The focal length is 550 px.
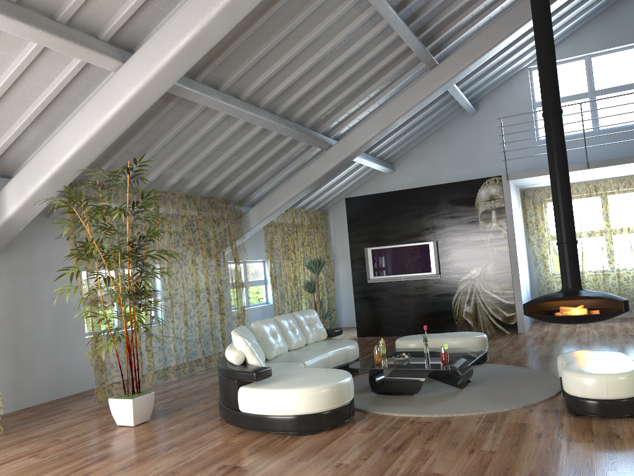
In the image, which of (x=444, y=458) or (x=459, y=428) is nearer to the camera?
(x=444, y=458)

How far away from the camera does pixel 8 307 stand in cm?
629

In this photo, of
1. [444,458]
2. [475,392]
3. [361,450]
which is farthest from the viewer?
[475,392]

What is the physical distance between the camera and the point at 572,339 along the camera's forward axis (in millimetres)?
7844

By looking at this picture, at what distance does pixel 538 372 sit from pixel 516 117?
622cm

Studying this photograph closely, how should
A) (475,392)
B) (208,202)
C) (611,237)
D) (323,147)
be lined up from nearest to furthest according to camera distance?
(475,392) < (323,147) < (208,202) < (611,237)

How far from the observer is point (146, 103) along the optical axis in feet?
16.2

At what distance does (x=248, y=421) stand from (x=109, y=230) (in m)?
2.16

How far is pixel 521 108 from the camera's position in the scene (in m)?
10.6

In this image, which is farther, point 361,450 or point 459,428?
point 459,428

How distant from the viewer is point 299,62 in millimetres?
6678

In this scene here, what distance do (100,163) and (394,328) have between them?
5.78 meters

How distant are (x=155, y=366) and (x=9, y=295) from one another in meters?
4.75

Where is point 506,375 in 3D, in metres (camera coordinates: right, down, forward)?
(2.00, 1.46, 5.81)

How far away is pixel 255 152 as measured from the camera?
26.5 feet

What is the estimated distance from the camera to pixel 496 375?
231 inches

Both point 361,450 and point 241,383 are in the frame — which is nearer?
point 361,450

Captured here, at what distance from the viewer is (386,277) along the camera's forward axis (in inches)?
390

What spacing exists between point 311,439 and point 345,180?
7458 mm

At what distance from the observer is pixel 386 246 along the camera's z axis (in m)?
9.91

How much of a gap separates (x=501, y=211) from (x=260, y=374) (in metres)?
5.96

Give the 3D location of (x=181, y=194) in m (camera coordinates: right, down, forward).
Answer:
(-2.85, -0.92, 11.59)

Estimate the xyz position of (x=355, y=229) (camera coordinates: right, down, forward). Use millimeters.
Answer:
(721, -156, 10231)
